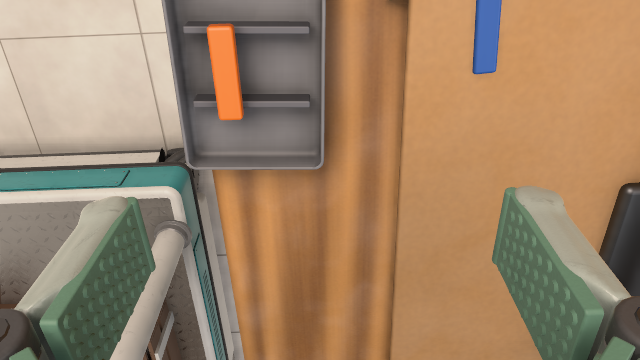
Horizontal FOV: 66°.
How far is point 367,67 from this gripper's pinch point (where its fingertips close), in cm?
16.0

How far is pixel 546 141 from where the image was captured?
0.293 m

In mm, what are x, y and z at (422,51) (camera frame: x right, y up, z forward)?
(55, 69, 264)

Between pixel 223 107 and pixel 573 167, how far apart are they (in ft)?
0.702

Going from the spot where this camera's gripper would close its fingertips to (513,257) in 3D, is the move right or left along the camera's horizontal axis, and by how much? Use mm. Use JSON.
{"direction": "right", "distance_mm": 49}

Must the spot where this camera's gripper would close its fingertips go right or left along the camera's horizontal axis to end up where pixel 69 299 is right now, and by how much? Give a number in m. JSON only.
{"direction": "left", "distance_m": 0.050}

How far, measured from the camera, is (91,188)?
96.5 cm

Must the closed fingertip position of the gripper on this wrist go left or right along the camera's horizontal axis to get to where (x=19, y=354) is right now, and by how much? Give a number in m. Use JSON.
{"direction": "left", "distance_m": 0.054}

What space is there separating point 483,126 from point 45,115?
1111mm

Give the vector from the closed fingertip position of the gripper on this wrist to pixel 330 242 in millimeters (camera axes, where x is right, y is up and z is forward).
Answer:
(7, -30, 201)

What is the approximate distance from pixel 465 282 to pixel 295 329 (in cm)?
13.3

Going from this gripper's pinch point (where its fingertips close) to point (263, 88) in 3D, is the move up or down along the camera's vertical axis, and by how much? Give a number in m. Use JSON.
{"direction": "up", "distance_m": 0.065}

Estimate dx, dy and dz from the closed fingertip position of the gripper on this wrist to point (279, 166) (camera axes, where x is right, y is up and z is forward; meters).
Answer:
(-0.024, 0.021, 0.150)

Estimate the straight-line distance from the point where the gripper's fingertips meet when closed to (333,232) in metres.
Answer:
0.198

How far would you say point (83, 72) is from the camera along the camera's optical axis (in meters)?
1.071

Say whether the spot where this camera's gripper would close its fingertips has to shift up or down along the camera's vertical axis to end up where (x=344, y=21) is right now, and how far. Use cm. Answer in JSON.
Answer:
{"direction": "up", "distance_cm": 9.8}

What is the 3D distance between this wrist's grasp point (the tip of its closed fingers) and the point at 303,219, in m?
0.192

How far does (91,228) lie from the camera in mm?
117

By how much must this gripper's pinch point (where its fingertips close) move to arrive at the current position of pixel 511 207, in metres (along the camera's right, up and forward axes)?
(0.048, 0.006, -0.011)

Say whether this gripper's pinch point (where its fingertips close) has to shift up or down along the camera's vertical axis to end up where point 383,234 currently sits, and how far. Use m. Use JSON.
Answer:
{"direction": "down", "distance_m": 0.024}
